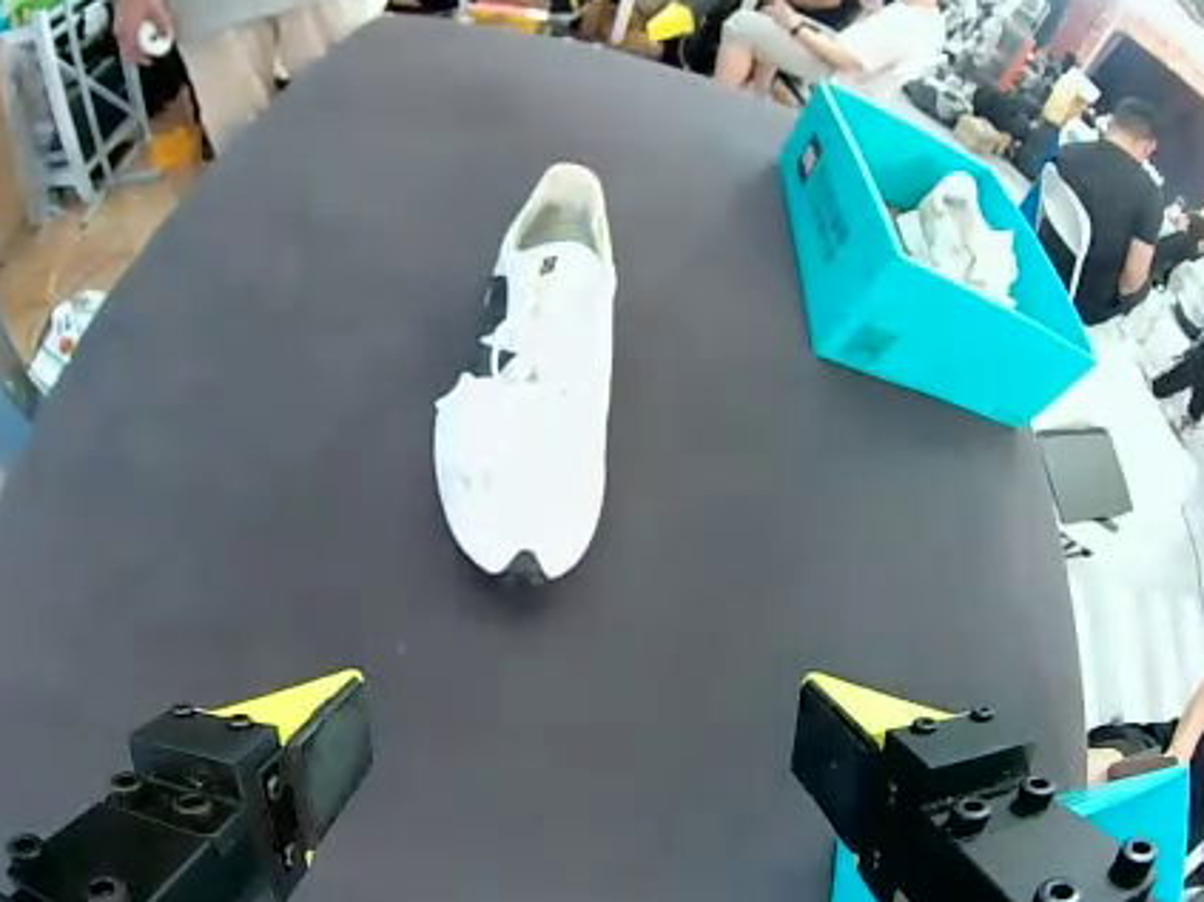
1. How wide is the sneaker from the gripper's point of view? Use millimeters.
Roughly 88 mm
